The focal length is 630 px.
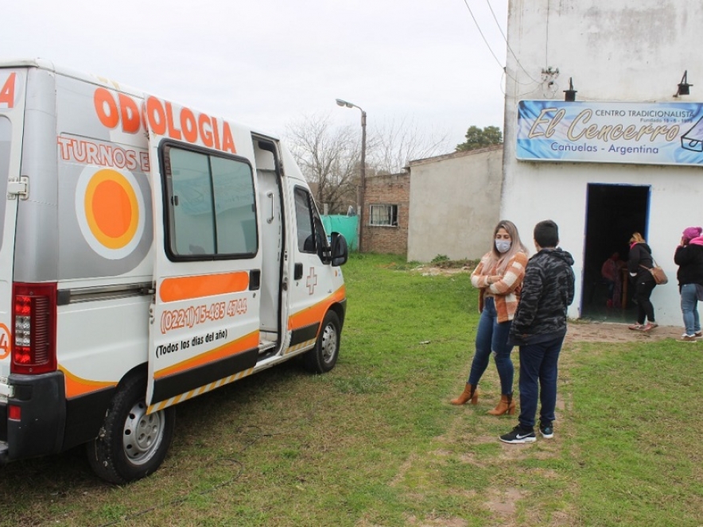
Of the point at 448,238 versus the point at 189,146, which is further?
the point at 448,238

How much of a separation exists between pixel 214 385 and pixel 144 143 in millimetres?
1904

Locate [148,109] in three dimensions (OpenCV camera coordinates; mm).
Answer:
(-1308, -994, 4104)

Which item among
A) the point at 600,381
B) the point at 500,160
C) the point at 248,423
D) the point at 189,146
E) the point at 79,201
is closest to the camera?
the point at 79,201

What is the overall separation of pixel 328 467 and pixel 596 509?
1.80m

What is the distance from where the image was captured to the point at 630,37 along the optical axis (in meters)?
10.3

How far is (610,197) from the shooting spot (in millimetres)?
15688

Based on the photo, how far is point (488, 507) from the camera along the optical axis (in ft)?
13.0

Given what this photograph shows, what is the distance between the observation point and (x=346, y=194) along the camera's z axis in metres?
33.1

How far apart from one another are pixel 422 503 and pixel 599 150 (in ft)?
26.4

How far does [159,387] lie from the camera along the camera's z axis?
13.8 feet

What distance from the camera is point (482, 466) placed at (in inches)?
180

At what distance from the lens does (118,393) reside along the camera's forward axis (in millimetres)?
3998

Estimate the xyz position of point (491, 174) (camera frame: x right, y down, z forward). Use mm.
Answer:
(4444, -2818, 19855)

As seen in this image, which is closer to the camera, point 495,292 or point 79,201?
point 79,201

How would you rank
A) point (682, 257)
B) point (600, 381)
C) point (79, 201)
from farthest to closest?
point (682, 257)
point (600, 381)
point (79, 201)

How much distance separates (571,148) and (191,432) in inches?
311

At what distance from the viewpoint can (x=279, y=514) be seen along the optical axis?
150 inches

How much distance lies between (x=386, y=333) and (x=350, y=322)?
38.4 inches

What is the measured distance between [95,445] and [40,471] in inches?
27.0

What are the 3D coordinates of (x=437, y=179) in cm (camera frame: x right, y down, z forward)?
(285, -278, 2077)

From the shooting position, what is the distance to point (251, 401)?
608 cm

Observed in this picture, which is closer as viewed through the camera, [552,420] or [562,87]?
[552,420]
